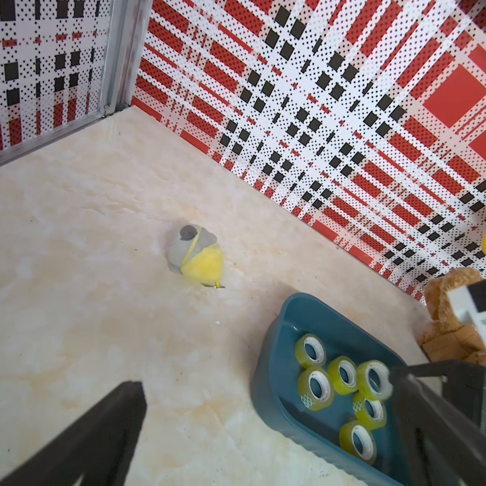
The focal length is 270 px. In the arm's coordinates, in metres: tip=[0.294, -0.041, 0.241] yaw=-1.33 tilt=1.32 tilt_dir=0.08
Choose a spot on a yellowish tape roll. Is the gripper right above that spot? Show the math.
Yellowish tape roll: at (363, 449)
Spot straight below the gripper: (127, 483)
Error right in the image ≈ 0.284 m
Error up in the image ≈ 0.047 m
Image right, in the arm's axes = (cos(yaw), sin(yaw)) = (cos(-1.33), sin(-1.33)) = (0.238, -0.971)
Image up, in the arm's axes = (-sin(yaw), cos(yaw)) = (0.971, 0.238)
Move = error right * image right + error up * image up = 0.284 * (0.238, -0.971) + 0.047 * (0.971, 0.238) = (0.113, -0.265) m
New position = tip + move = (0.294, -0.041) + (0.113, -0.265) = (0.407, -0.306) m
Length of the move = sqrt(0.113^2 + (-0.265)^2) = 0.288 m
Lined up (within 0.02 m)? 0.288 >= 0.02, so no
